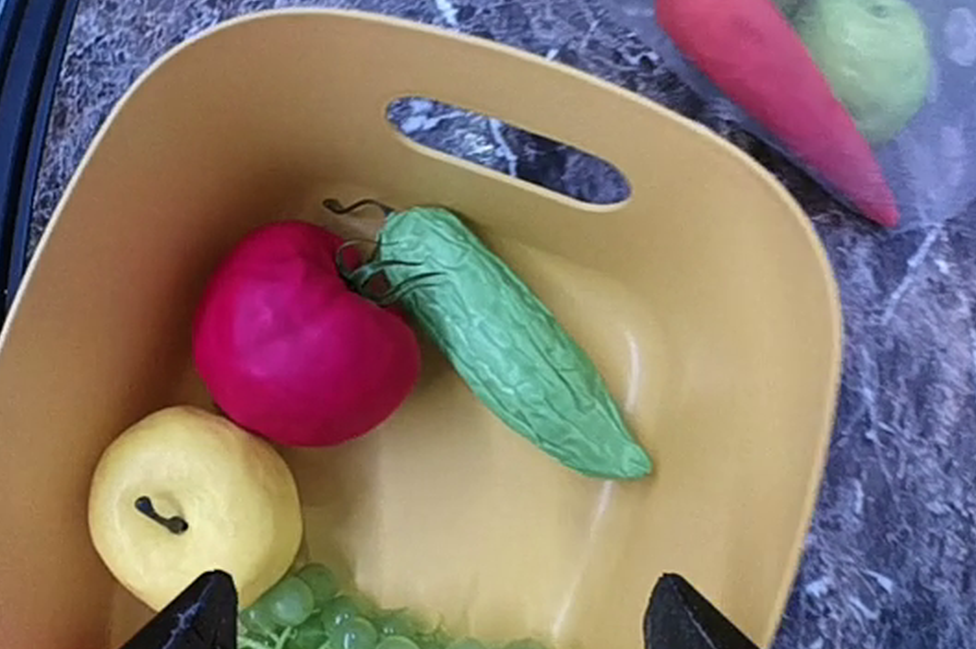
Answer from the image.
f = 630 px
Coming at the yellow fruit @ <192, 496> from the side opposite the bumpy green toy cucumber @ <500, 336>: is that the left or right in the camera image? Answer: Left
If the yellow fruit @ <192, 496> stays put and the bumpy green toy cucumber is nudged so they separate, which way is the bumpy green toy cucumber nudged, left or right, as the camera sees it? Answer: Right
